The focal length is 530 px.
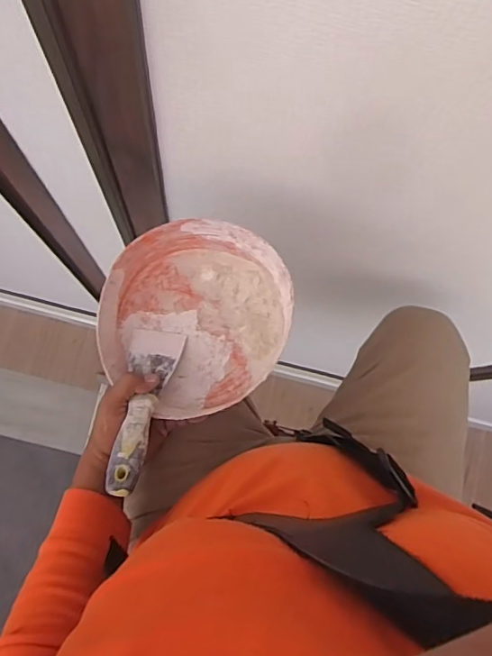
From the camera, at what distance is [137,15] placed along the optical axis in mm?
410

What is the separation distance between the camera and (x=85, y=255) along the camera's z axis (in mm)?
1161

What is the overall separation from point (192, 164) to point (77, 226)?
43.9cm

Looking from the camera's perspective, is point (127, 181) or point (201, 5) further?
point (127, 181)

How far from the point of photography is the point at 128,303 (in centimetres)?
60.9

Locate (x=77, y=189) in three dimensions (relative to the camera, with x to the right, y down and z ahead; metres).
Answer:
(-0.293, -0.241, 0.917)

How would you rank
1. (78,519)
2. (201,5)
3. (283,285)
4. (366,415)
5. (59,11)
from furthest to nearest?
1. (366,415)
2. (283,285)
3. (78,519)
4. (59,11)
5. (201,5)

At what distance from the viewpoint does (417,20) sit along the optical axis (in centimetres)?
36.4

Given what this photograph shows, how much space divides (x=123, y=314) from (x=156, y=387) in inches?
4.14

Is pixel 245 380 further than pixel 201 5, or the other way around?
pixel 245 380

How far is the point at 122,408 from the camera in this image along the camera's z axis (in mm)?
533

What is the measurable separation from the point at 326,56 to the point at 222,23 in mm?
85

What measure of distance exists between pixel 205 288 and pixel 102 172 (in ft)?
0.835

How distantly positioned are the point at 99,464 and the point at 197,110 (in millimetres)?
371

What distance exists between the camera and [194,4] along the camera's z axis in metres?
0.388

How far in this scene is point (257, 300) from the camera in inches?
23.81

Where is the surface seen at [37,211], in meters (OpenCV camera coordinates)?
(-0.383, -0.214, 0.966)

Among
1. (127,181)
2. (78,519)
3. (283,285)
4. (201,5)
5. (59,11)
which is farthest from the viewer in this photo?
(127,181)

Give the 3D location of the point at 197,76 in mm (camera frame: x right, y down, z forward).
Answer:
(-44, -229, 480)

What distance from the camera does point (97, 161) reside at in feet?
2.295

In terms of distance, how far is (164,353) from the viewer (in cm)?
58.5

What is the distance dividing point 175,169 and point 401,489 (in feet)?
1.519

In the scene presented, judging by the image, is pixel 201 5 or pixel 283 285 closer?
pixel 201 5
